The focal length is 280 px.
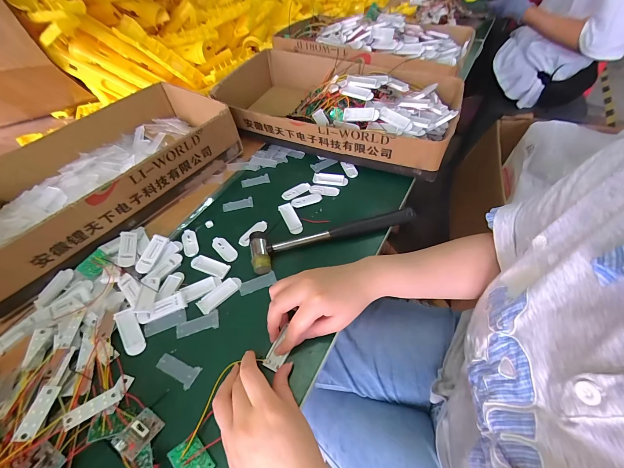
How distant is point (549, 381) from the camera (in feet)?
0.667

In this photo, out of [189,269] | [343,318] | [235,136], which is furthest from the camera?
[235,136]

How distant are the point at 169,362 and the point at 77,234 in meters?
0.206

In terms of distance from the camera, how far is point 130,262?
379mm

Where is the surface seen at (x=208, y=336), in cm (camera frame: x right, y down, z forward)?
(-12.0, 11.9, 32.5)

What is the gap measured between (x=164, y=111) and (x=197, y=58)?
5.38 inches

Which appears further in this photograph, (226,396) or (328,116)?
(328,116)

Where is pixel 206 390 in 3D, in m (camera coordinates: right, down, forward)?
(-0.108, 0.161, 0.287)

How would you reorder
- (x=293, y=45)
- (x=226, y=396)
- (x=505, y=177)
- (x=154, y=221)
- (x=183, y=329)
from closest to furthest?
(x=226, y=396), (x=183, y=329), (x=154, y=221), (x=293, y=45), (x=505, y=177)

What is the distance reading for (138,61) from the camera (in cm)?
55.9

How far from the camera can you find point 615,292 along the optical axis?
0.594ft

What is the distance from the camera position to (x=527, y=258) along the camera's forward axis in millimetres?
264

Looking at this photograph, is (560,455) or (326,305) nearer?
(560,455)

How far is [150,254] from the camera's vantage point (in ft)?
1.260

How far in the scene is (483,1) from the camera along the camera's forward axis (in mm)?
830

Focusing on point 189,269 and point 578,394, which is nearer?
point 578,394

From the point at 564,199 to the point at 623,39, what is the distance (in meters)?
0.817

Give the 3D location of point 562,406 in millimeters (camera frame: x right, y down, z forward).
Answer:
(160, 110, 180)

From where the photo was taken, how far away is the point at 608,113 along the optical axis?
1746mm

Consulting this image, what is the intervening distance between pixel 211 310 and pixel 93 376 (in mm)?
130

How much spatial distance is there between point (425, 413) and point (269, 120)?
1.758ft

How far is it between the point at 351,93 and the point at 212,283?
1.235 feet

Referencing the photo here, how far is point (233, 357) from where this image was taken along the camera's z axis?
0.309 metres
